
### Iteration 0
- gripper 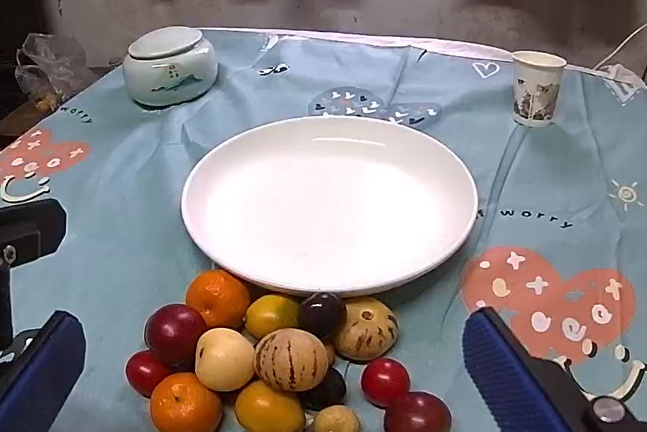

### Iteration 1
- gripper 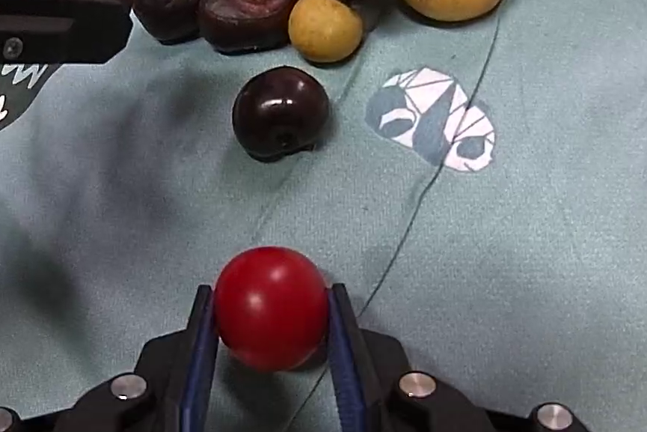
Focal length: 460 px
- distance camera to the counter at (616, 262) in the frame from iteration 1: 112 millimetres
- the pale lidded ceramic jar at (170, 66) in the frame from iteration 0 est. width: 130 millimetres
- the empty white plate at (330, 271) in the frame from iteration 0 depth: 350 millimetres
